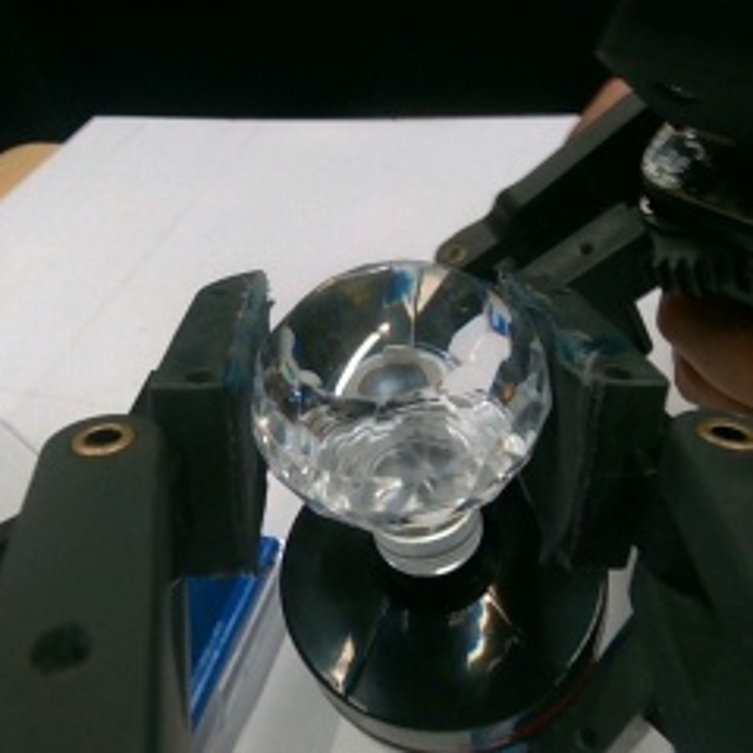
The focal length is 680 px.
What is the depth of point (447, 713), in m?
0.104
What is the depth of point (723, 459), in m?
0.074
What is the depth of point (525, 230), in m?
0.149
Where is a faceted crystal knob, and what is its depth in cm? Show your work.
Pixel: (400, 403)
Edges: (321, 514), (484, 283)
Size in pixels = sqrt((484 - 321)^2 + (514 - 283)^2) = 283 px
Real size: about 3.8 cm
Depth = focal length * real size / size in pixels = 680 * 3.8 / 283 = 9.1 cm
